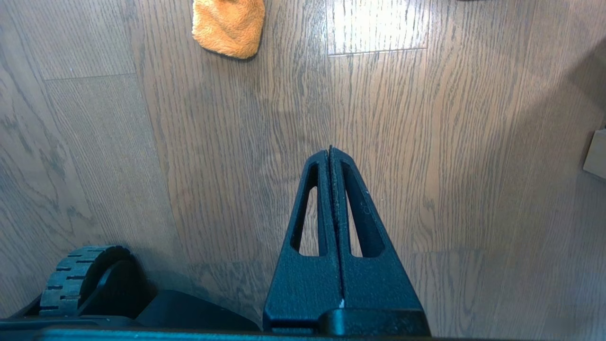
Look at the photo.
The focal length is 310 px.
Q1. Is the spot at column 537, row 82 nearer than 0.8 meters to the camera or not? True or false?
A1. true

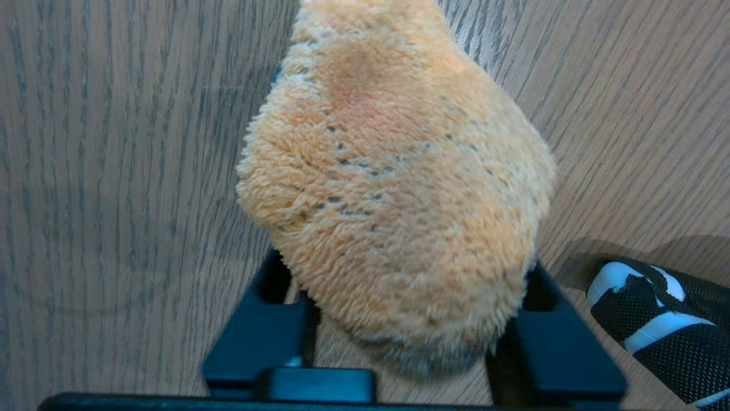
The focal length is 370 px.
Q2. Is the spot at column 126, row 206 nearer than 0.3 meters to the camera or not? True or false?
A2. true

